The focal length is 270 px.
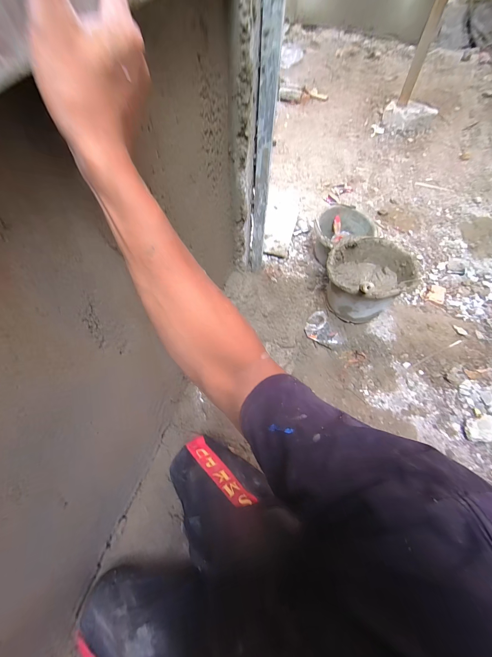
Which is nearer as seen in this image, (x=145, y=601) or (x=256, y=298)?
(x=145, y=601)

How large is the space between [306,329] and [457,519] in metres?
0.836

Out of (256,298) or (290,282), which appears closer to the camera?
(256,298)

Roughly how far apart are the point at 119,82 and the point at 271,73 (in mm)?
502

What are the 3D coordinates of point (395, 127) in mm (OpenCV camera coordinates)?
(875, -1175, 1586)

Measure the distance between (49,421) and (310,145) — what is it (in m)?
1.752

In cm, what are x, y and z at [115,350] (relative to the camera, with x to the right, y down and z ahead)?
(-21.3, 3.6, 44.3)

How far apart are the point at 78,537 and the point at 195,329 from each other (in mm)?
525

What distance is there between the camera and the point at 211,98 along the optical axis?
1.589 feet

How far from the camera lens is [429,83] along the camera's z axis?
6.390 ft

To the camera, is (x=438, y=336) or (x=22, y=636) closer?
(x=22, y=636)

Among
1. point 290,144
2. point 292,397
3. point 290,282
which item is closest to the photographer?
point 292,397

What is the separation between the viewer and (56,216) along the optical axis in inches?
10.73

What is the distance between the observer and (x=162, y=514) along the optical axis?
27.15 inches

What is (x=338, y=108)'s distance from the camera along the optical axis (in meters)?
1.697

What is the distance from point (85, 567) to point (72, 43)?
32.60 inches

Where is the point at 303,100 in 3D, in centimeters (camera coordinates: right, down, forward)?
(36.4, -143.7, 171.0)

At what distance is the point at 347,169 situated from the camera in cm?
143.7

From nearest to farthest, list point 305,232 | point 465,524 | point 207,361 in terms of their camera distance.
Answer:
point 465,524 < point 207,361 < point 305,232

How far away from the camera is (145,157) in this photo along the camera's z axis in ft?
1.219

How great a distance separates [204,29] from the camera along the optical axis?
0.404m

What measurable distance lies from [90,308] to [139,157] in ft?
0.696

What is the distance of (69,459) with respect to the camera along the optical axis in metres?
0.406
